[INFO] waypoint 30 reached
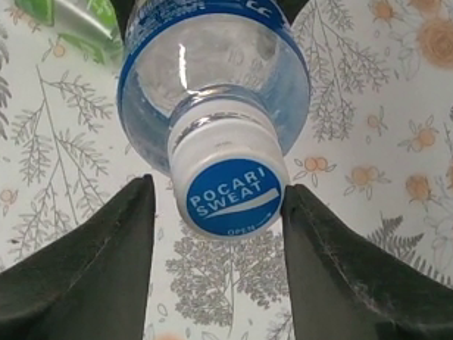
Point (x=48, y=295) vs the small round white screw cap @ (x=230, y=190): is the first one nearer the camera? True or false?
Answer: True.
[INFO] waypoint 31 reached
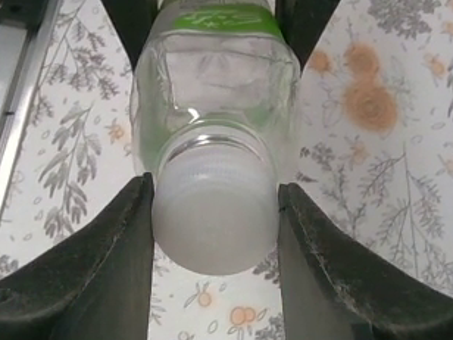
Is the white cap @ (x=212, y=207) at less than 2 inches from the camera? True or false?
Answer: False.
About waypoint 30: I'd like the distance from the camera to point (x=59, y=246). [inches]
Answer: 4.0 inches.
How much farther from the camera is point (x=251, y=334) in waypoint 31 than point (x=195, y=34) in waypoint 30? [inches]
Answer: 8.2 inches.
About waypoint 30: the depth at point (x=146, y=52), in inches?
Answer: 6.9 inches.
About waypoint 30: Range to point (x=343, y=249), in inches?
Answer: 3.9 inches.
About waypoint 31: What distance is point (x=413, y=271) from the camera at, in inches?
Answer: 16.4 inches.
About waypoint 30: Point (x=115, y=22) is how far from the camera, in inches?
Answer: 14.1 inches.
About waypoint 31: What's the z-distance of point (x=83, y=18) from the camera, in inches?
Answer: 17.4 inches.
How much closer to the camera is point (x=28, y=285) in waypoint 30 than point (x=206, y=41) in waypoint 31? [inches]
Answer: 4.0 inches.
